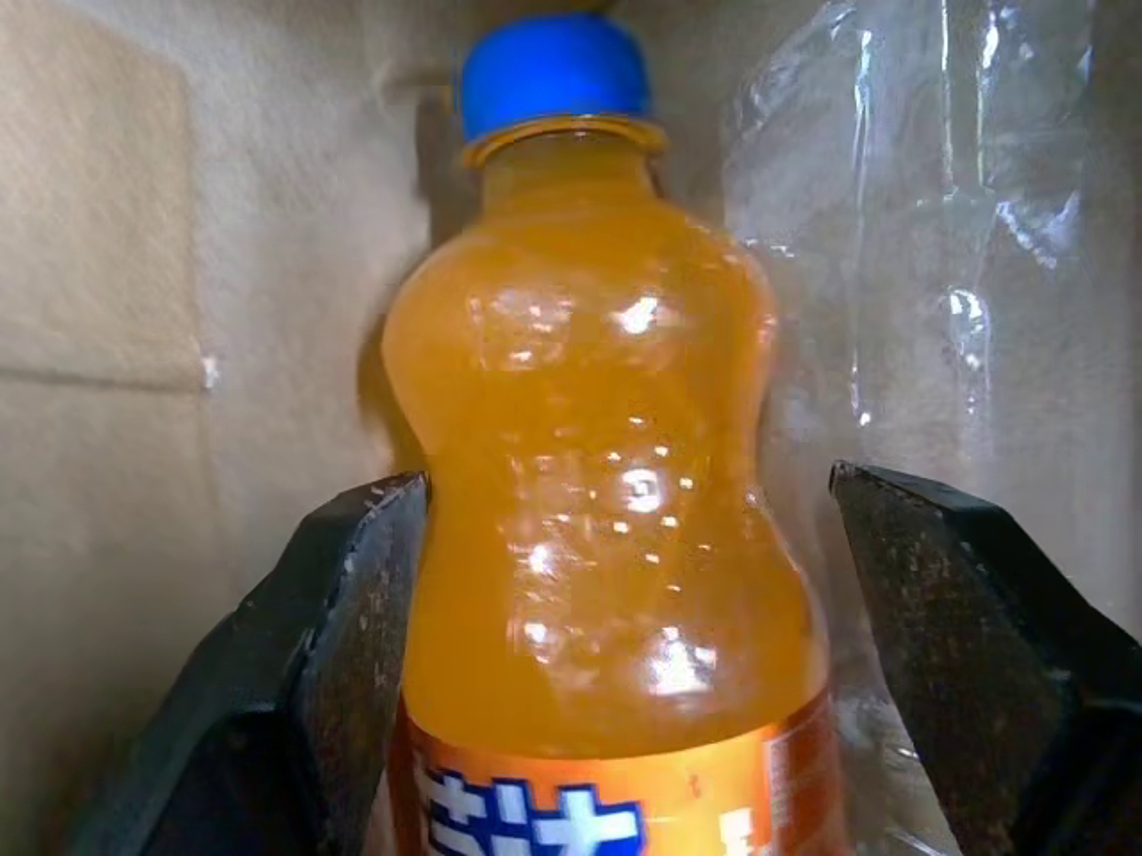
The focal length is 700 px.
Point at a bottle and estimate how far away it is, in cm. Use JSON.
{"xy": [616, 660], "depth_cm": 8.4}
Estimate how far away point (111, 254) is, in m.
0.089
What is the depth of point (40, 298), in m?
0.082
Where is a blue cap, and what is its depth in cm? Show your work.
Position in the image: (545, 66)
Opposite edges: (460, 85), (640, 60)
Size in pixels = √((640 - 460)² + (85 - 60)²) = 182 px
Actual size ≈ 2.7 cm
Depth = focal length · actual size / size in pixels = 700 · 2.7 / 182 = 10.4 cm
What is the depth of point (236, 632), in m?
0.063
